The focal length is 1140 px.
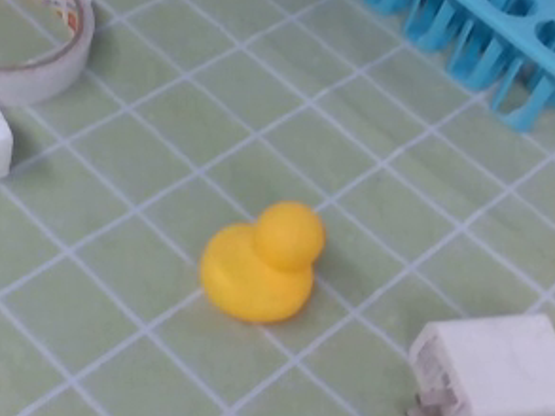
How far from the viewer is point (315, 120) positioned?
56.5 centimetres

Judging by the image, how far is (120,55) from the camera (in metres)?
0.556

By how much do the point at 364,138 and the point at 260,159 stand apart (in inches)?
2.29

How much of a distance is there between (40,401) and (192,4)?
25.2 cm

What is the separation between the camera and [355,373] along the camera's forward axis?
47.5cm

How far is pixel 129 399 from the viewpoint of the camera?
0.435 meters

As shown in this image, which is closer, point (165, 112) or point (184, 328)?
point (184, 328)

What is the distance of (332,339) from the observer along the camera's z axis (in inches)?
19.02

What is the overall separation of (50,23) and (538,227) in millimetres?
254

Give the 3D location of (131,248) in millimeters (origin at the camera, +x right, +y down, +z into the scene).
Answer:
(-62, 17, 483)

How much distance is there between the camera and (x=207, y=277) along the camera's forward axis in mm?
468

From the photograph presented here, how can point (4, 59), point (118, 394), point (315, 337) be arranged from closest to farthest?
point (118, 394) → point (315, 337) → point (4, 59)

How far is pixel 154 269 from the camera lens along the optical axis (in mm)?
480

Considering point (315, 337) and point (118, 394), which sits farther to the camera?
point (315, 337)

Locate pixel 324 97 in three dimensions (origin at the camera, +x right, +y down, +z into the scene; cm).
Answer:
(2.3, -5.5, 57.7)

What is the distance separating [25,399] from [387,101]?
0.257 meters

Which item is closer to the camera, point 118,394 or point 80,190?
point 118,394

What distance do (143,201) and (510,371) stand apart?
0.168 m

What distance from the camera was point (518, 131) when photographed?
23.70 inches

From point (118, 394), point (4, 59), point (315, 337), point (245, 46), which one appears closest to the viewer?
point (118, 394)

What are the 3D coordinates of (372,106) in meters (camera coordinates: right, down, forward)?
(0.047, -0.051, 0.583)

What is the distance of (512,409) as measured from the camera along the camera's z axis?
453 millimetres

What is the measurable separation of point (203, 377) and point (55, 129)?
0.460 feet
